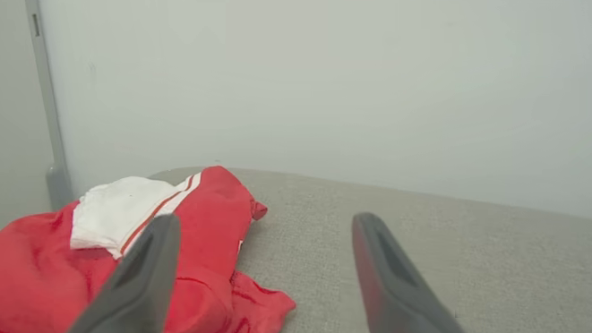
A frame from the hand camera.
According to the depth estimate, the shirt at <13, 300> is 26 centimetres from the camera.
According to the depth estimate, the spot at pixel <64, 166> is 87 centimetres from the camera.
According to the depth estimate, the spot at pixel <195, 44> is 72 centimetres from the camera.
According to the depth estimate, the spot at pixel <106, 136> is 83 centimetres from the camera.
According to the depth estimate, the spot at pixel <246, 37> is 70 centimetres from the camera.
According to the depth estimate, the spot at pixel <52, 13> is 77 centimetres from the camera.
